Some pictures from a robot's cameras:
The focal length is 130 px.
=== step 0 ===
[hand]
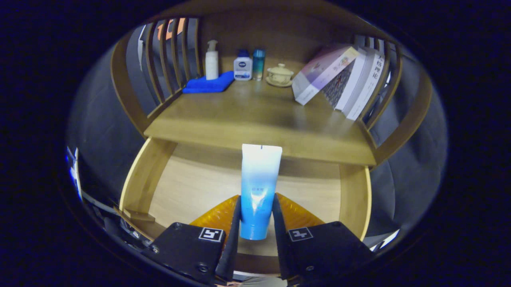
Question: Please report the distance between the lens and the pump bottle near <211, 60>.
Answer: Roughly 30.5 centimetres

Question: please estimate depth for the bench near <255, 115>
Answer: Roughly 25.7 centimetres

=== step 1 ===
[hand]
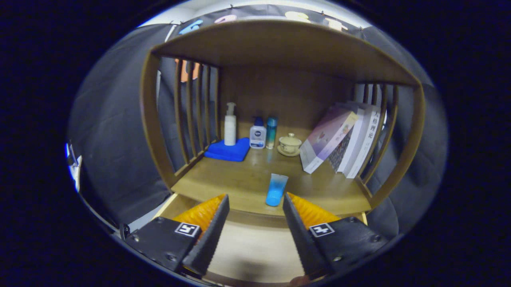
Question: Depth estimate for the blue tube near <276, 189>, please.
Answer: Roughly 25.8 centimetres

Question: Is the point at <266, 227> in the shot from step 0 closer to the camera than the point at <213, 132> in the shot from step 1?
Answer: Yes

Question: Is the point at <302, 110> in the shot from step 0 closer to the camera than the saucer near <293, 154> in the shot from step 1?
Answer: Yes

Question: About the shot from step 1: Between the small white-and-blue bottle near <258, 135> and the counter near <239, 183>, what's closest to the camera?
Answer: The counter

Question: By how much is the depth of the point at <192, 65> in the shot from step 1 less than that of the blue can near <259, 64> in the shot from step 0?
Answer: 9.7 centimetres

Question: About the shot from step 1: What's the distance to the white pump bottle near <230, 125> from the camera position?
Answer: Roughly 46.5 centimetres

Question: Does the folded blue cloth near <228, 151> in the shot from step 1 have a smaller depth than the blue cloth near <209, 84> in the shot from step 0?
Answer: No

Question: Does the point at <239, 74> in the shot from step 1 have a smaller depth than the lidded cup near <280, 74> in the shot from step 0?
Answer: No

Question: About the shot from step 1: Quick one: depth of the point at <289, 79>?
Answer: Roughly 39.9 centimetres

